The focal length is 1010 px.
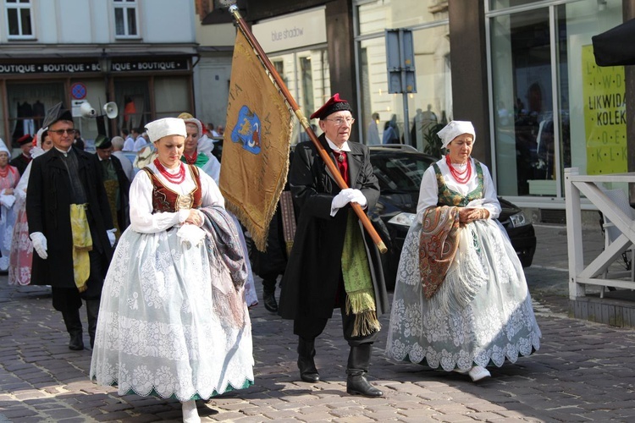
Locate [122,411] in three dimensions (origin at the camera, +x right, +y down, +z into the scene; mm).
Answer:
(-1240, 1273, 6391)

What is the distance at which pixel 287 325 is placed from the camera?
30.8ft

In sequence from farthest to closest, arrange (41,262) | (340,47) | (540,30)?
(340,47) > (540,30) > (41,262)

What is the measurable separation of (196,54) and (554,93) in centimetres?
2496

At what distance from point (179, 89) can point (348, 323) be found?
110ft

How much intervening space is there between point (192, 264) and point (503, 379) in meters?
2.39

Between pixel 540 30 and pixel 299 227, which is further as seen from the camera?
pixel 540 30

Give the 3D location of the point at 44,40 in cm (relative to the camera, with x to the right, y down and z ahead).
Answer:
(-998, -627, 3675)

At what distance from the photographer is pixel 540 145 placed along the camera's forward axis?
1645cm

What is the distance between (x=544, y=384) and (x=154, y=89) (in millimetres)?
33401

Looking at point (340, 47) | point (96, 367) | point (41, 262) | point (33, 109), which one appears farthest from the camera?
point (33, 109)

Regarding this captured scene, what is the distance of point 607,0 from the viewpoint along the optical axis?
15070mm

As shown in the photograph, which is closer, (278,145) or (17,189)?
(278,145)

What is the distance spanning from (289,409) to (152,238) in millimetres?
1358

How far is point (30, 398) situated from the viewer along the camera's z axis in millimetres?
6852

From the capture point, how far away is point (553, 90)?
1598 cm

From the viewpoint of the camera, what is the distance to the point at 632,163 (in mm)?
13984

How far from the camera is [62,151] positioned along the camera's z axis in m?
8.51

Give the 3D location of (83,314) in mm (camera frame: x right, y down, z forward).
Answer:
(-2445, 1074, 10500)

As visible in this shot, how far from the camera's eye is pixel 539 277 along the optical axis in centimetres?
1139

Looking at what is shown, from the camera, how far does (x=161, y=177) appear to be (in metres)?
6.22

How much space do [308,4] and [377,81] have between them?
2666 mm

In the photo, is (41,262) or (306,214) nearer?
(306,214)
